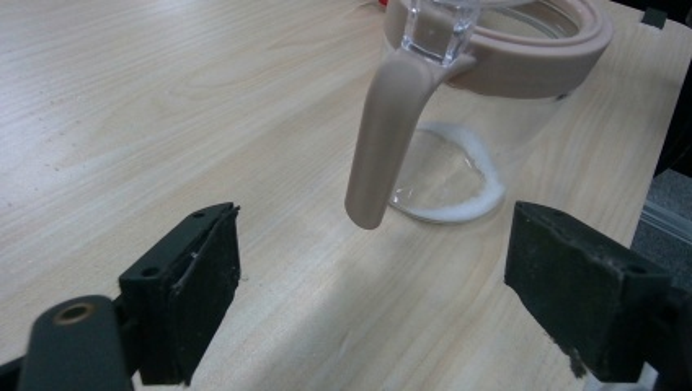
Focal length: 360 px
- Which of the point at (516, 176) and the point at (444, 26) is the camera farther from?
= point at (516, 176)
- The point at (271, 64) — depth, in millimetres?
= 254
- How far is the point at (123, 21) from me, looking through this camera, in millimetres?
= 270
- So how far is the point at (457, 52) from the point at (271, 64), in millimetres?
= 180
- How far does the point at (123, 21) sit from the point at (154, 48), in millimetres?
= 47
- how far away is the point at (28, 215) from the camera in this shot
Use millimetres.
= 156
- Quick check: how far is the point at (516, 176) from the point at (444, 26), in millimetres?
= 134
